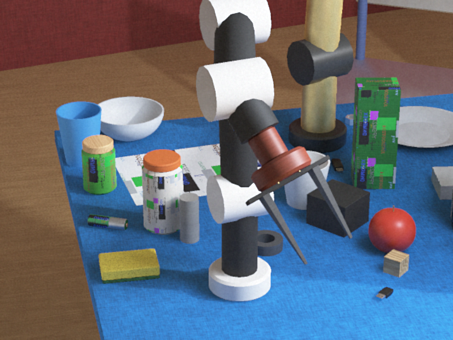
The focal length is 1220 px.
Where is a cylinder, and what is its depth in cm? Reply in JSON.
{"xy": [189, 217], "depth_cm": 211.2}
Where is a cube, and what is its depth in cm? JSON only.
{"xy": [396, 263], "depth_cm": 202.3}
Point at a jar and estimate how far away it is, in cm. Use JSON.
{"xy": [98, 165], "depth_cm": 226.7}
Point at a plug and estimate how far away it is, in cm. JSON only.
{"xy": [384, 293], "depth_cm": 197.3}
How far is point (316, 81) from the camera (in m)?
2.405
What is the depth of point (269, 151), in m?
1.647
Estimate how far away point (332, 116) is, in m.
2.463
